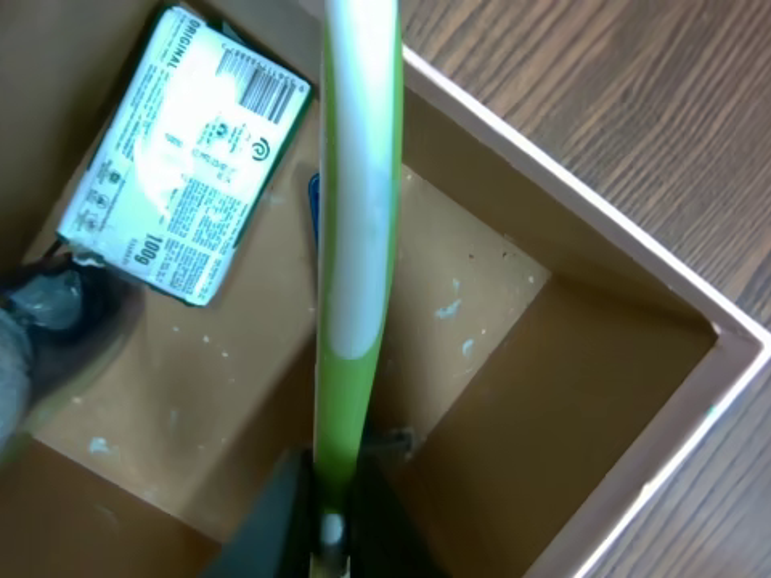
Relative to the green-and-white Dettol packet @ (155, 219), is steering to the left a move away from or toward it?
toward
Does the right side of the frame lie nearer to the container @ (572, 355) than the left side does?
yes
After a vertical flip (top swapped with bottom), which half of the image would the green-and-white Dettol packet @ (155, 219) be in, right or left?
left
